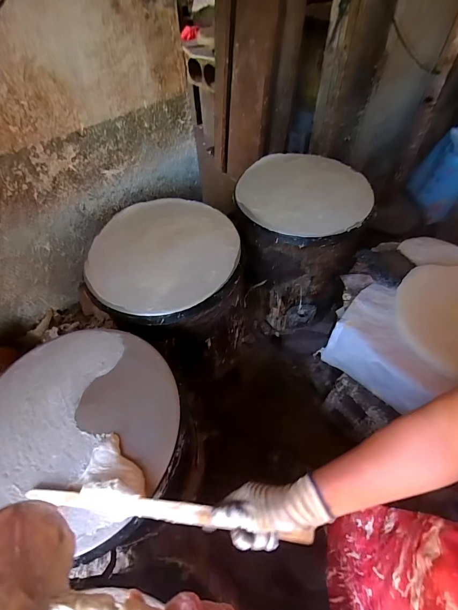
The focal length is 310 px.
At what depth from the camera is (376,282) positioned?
939 mm

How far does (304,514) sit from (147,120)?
0.934 metres

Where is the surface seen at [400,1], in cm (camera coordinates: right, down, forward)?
(73.5, -130.3, 134.1)

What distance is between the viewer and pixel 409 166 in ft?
4.966

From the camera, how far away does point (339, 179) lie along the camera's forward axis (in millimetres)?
897

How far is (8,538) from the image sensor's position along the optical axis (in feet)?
0.963

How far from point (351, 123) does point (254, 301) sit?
1.065 m

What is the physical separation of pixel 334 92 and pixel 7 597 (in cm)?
176.3

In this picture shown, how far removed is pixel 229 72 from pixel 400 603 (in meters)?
1.977

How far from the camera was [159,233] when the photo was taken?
0.798m

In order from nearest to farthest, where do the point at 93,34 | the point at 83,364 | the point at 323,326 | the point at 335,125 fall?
the point at 83,364 → the point at 93,34 → the point at 323,326 → the point at 335,125

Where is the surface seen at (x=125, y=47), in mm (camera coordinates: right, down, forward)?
(-236, -589, 715)

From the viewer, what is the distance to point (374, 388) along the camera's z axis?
2.858 ft

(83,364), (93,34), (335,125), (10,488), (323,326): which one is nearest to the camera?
(10,488)

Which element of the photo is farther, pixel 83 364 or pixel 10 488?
pixel 83 364

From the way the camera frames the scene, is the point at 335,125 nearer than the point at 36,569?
No

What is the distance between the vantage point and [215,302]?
698 mm

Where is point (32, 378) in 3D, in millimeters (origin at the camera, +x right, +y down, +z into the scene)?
(-368, 138, 587)

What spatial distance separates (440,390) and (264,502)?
0.588 m

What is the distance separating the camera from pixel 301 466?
1159 mm

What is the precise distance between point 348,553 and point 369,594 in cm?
8.4

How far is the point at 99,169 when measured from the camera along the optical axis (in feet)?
2.788

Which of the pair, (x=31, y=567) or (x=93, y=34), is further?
(x=93, y=34)
